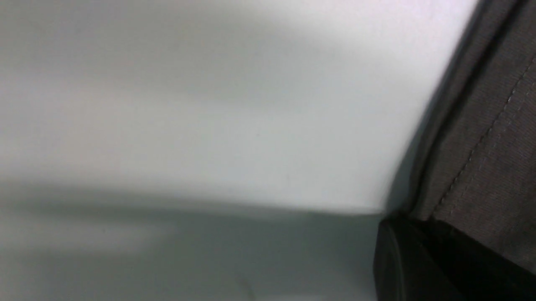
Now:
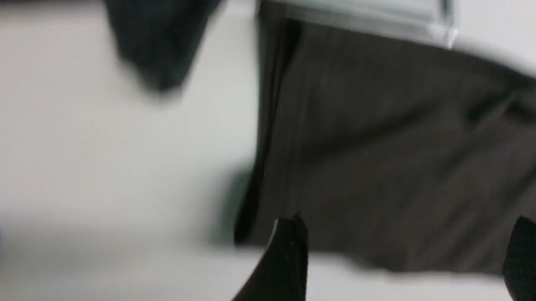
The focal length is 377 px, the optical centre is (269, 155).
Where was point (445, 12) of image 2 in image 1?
out of view
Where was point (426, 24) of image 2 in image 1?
out of view
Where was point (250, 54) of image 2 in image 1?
out of view
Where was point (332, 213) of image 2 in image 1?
out of view
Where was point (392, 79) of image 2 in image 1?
out of view
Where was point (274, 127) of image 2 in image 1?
out of view
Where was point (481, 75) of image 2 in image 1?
out of view
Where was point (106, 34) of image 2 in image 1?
out of view
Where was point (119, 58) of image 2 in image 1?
out of view
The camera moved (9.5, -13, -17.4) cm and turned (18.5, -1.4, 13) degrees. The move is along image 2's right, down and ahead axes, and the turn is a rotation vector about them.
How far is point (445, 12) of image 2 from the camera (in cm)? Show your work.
In image 1: out of view, so can't triangulate
Depth by eye ~ 37.5 cm
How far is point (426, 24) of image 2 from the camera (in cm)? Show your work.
In image 1: out of view, so can't triangulate
Depth by eye ~ 36.7 cm
